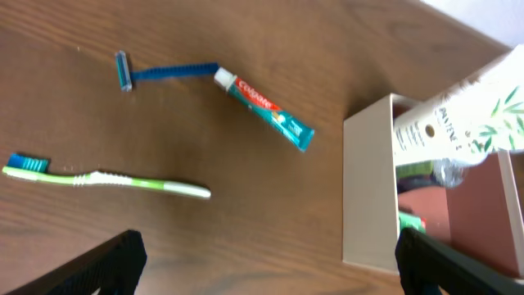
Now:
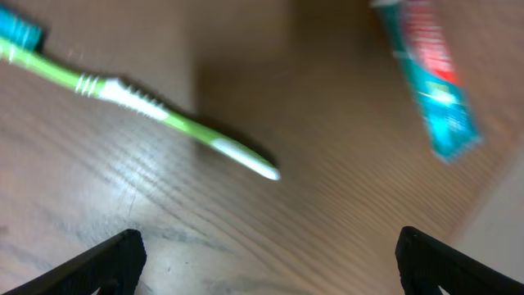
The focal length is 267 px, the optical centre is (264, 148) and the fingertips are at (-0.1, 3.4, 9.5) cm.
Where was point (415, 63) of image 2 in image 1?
[256, 107]
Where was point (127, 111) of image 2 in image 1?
[106, 188]
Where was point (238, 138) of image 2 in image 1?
[180, 180]
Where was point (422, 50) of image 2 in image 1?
[254, 101]
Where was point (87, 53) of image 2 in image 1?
[75, 164]
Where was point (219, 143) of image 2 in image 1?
[167, 185]
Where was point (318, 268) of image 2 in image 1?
[268, 250]
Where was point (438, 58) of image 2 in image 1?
[264, 101]
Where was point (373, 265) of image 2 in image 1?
[304, 234]
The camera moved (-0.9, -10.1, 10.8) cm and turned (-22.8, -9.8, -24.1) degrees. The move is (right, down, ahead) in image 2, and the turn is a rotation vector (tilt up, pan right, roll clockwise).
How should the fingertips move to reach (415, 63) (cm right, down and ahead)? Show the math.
Match in image 1: (256, 107)
Lens distortion: small
Corrected for the turn = (256, 107) rotated by (22.8, 9.8, 24.1) degrees = (349, -3)
Disparity in x = 349 - 415 = -66 px
Pixels from centre = 349 - 264 = 85 px
Depth = (focal length × move right - pixels from centre × move ahead) / disparity = (267 × (-0.9) - 85 × 10.8) / (-66) = (-240.3 - 918) / (-66) = -1158.3 / (-66) = 17.6 cm
Right of the camera = (x - centre x) × depth / focal length = (415 - 264) × 17.6 / 267 = 10.0 cm
Down from the camera = (y - centre y) × depth / focal length = (63 - 148) × 17.6 / 267 = -5.6 cm
Offset = (right, down, depth) - fingertips = (10.0, -5.6, 17.6) - (-0.1, 3.4, 9.5) = (10.1, -9.0, 8.1) cm
Between the fingers? no
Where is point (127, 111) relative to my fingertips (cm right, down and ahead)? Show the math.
Match in image 1: (106, 188)
Lens distortion: small
Corrected for the turn = (106, 188) rotated by (22.8, 9.8, 24.1) degrees = (173, 25)
Disparity in y = 25 - 111 = -86 px
Pixels from centre = 25 - 148 = -123 px
Depth = (focal length × move down - pixels from centre × move ahead) / disparity = (267 × (-10.1) - (-123) × 10.8) / (-86) = (-2696.7 - (-1328.4)) / (-86) = -1368.3 / (-86) = 15.9 cm
Right of the camera = (x - centre x) × depth / focal length = (127 - 264) × 15.9 / 267 = -8.2 cm
Down from the camera = (y - centre y) × depth / focal length = (111 - 148) × 15.9 / 267 = -2.2 cm
Offset = (right, down, depth) - fingertips = (-8.2, -2.2, 15.9) - (-0.1, 3.4, 9.5) = (-8.1, -5.6, 6.4) cm
Between the fingers? no
